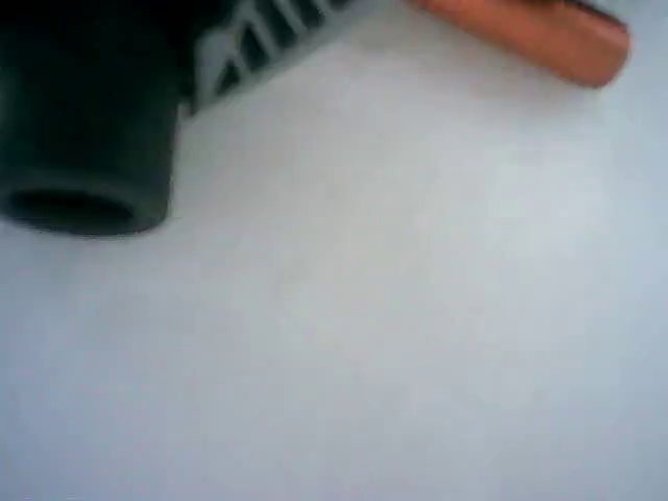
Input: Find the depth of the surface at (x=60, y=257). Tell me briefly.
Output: 151 mm from the camera.
